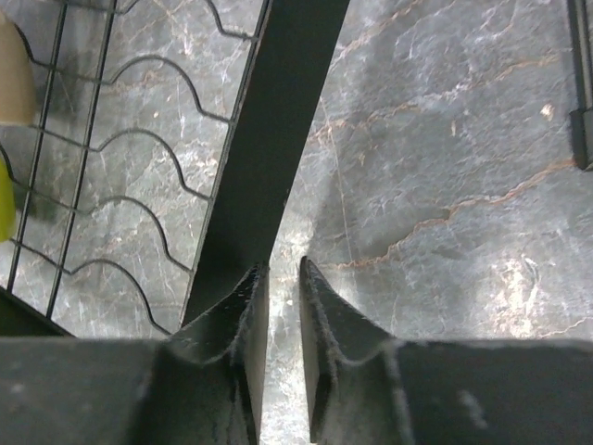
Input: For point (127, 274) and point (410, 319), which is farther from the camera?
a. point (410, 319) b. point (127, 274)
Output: b. point (127, 274)
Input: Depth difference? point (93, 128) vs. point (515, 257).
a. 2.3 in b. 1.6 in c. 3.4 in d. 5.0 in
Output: c. 3.4 in
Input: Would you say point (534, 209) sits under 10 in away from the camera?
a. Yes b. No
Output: a. Yes
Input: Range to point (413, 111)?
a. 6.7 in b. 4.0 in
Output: a. 6.7 in
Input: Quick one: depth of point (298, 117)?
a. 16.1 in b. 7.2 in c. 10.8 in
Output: b. 7.2 in
